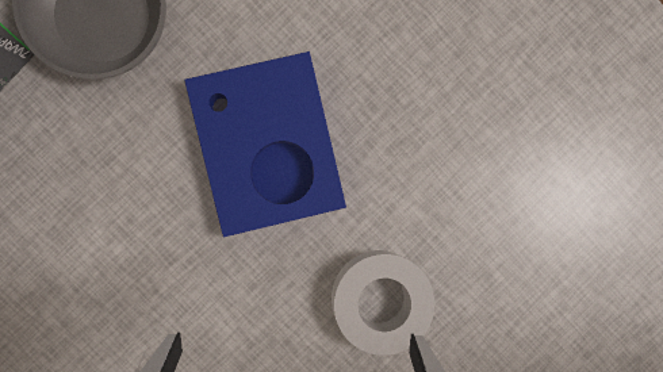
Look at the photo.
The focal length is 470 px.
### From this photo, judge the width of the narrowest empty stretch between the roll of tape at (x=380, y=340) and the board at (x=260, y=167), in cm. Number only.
3.2

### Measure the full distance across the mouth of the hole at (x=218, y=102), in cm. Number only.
1.1

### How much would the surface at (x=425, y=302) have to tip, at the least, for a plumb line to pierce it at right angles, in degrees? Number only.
0

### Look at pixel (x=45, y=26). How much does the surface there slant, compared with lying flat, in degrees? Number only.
40

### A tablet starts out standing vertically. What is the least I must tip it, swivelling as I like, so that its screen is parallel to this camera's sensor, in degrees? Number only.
85

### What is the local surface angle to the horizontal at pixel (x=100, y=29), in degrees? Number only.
0

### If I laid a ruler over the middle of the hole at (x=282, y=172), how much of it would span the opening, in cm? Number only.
3.8

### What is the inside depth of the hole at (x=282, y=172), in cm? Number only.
1.3

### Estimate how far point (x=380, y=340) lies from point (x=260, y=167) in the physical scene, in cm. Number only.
12.7

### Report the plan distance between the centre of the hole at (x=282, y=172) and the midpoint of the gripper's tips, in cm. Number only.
5.9

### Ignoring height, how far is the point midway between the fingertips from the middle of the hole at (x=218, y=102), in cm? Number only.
10.8

